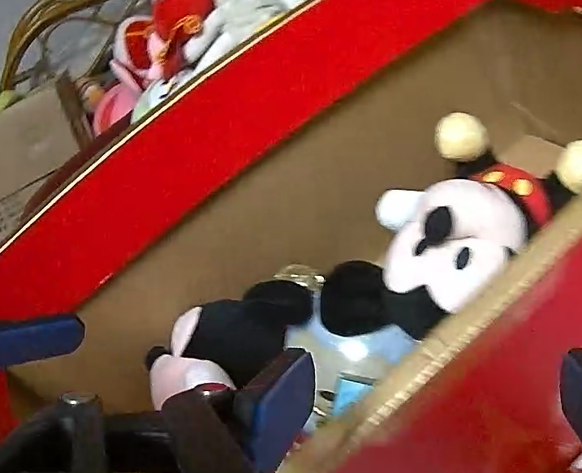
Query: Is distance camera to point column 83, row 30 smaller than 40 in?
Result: no
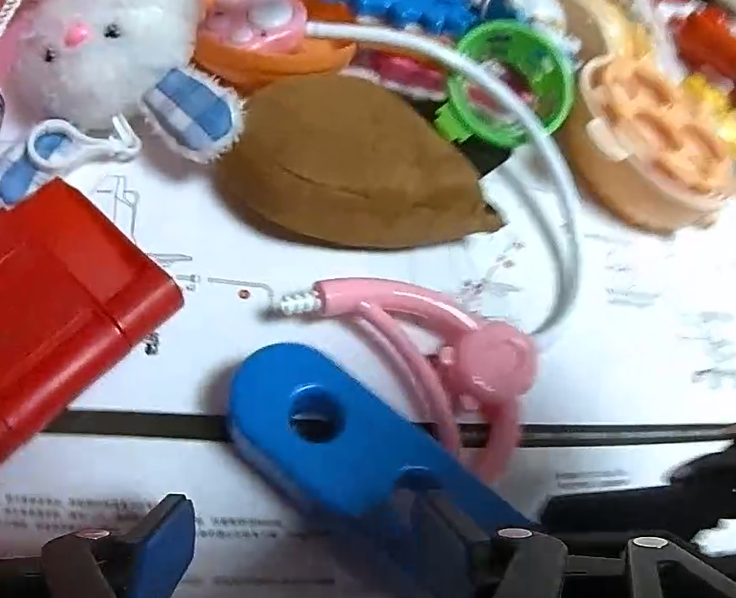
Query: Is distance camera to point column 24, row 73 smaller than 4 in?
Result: no
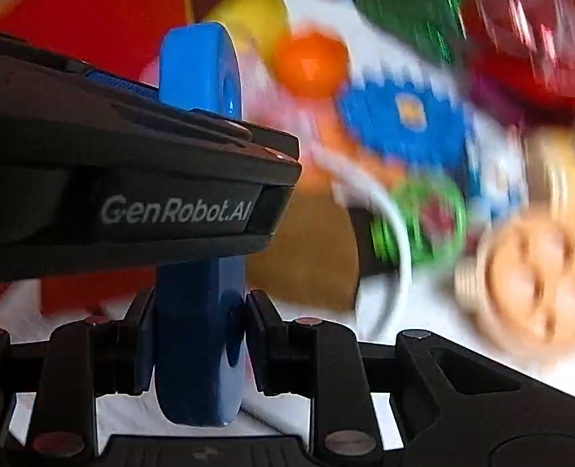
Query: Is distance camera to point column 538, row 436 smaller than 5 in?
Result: yes
